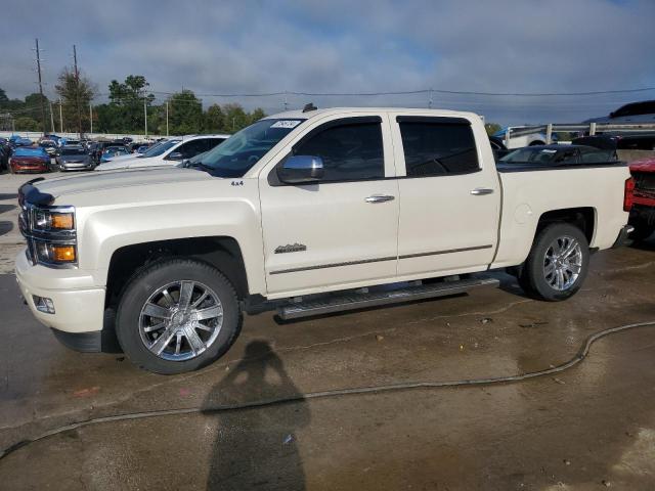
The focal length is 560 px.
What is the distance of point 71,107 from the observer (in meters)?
78.1

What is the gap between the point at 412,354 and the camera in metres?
4.70

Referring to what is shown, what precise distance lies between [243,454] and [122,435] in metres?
0.80

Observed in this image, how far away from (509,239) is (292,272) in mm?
2309

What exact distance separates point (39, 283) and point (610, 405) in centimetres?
398

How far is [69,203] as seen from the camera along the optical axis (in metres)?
3.76

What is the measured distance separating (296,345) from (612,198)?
3847 millimetres

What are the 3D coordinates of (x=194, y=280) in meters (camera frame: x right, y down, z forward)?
(-0.97, 0.26, 4.12)

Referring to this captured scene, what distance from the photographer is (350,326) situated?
5.36 m

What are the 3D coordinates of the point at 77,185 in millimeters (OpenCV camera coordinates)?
(-1834, -439, 4113)

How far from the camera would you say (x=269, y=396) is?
3941 mm

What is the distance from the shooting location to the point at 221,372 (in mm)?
4312

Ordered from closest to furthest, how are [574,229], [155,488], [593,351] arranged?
[155,488] < [593,351] < [574,229]

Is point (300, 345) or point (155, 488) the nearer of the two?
point (155, 488)

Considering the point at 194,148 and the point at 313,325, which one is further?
the point at 194,148

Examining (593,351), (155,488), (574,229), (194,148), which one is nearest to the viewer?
(155,488)

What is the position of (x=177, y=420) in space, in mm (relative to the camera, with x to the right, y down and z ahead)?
(-960, 1124, 3594)

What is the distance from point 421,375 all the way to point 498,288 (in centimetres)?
280

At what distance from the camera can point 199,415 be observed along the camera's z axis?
3660 millimetres

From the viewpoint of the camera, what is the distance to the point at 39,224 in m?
3.85

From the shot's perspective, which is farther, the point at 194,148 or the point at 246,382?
the point at 194,148

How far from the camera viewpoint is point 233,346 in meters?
4.84

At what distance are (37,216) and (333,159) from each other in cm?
224
